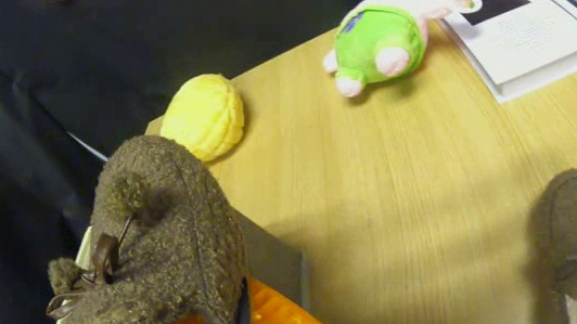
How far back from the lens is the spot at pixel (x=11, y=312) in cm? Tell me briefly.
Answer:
That's 61.5 centimeters.
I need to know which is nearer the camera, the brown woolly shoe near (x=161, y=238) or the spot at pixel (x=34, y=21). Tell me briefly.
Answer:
Looks like the brown woolly shoe near (x=161, y=238).
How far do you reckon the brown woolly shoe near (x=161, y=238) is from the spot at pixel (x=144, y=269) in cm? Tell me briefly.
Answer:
The distance is about 1.5 centimeters.
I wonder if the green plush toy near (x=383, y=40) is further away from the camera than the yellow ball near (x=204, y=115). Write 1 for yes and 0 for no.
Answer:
0
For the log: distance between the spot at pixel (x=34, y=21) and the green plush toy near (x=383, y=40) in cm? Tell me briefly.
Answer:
It comes to 84.9 centimeters.
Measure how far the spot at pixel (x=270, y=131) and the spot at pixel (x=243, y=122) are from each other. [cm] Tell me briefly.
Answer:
approx 7.5 centimeters
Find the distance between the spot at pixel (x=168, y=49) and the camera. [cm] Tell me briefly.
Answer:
I'd say 75.2 centimeters.
